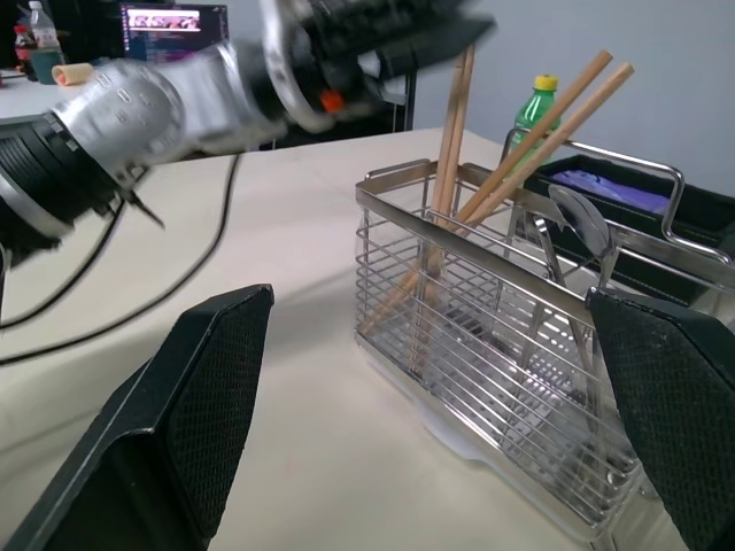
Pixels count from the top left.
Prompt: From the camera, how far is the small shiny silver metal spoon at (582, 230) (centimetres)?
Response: 22.1 centimetres.

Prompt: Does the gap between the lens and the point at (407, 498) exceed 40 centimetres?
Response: Nope.

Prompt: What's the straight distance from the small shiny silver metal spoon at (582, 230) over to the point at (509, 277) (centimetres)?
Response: 4.9 centimetres.

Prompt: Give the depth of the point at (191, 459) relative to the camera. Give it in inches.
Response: 2.5 inches.

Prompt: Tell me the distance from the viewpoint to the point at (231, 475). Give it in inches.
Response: 3.0 inches.

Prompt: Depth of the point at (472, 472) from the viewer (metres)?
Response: 0.275 metres.

